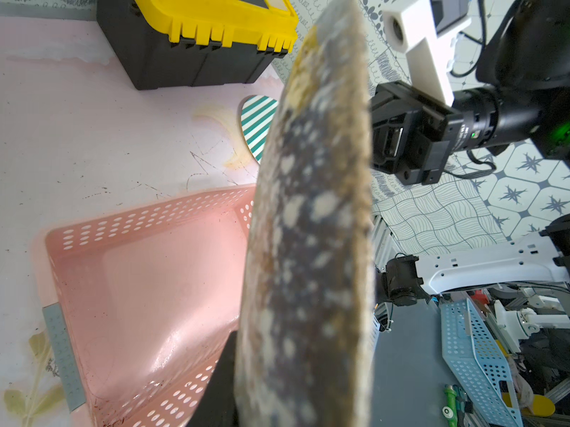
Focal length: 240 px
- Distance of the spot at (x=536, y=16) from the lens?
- Roughly 21.0 cm from the viewpoint.
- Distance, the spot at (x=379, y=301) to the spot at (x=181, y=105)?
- The distance is about 58.4 cm.
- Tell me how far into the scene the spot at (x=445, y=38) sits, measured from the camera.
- About 19.5 cm.
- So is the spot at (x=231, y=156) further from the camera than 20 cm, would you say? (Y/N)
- Y
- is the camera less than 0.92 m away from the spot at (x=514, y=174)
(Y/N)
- Y
